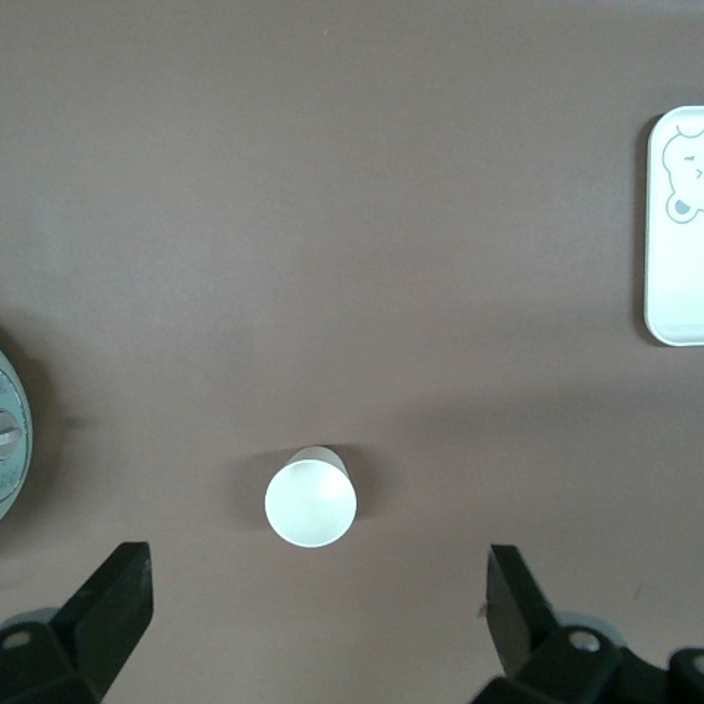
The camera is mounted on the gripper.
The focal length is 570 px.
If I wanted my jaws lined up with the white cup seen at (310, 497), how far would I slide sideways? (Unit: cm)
2.8 to the left
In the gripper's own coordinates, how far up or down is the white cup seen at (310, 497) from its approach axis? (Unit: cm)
8.1 down
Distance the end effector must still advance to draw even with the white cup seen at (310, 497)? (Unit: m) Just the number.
0.312
